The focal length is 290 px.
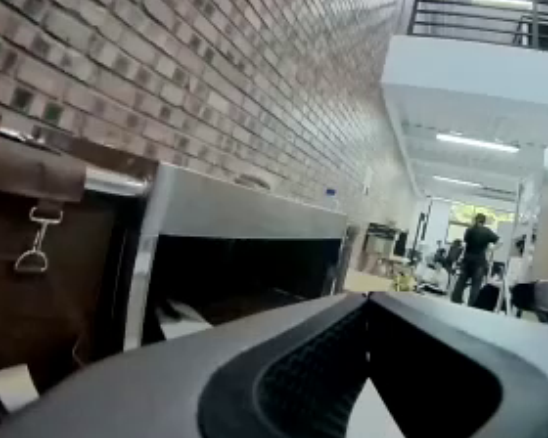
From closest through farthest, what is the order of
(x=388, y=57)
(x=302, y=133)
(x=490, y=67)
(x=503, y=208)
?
(x=302, y=133) < (x=490, y=67) < (x=388, y=57) < (x=503, y=208)

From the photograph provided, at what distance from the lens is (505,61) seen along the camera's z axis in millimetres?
1882

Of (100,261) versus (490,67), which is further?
(490,67)

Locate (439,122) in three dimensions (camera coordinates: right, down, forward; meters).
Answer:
(2.008, -1.151, 3.088)

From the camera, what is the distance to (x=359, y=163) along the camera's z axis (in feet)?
8.586

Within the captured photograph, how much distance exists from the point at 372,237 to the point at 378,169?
0.858 metres

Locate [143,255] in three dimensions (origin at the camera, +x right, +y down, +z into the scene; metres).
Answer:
(-0.141, 0.042, 0.332)

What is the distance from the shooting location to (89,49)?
602mm

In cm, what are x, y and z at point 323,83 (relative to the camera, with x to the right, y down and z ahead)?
(26.9, -79.6, 159.5)

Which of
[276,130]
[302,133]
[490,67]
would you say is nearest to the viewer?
[276,130]

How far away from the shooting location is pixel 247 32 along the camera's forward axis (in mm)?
981

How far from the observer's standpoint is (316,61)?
1.442m

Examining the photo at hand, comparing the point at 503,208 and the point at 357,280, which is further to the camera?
the point at 503,208

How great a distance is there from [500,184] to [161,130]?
17.211 feet

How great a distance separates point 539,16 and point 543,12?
64 mm

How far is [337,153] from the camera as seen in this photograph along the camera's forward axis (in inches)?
81.62

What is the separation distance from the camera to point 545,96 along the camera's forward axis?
5.646 ft

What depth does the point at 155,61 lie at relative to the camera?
0.755m

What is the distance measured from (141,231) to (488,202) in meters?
5.622

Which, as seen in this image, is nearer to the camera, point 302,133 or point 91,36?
point 91,36

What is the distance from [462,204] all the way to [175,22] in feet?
18.012

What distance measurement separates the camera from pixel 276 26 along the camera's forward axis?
109.4 centimetres

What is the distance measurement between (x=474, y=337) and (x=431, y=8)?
3699 millimetres
